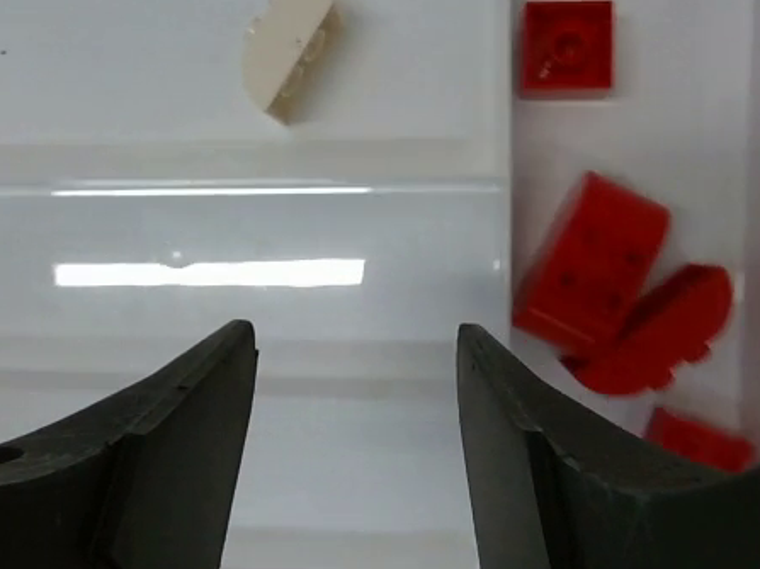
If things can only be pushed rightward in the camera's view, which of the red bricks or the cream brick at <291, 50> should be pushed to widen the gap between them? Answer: the red bricks
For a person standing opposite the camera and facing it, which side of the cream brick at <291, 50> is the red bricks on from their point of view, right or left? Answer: left
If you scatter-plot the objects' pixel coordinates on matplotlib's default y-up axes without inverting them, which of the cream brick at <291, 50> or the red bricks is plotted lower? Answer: the cream brick
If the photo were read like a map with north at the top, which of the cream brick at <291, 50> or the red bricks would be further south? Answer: the red bricks
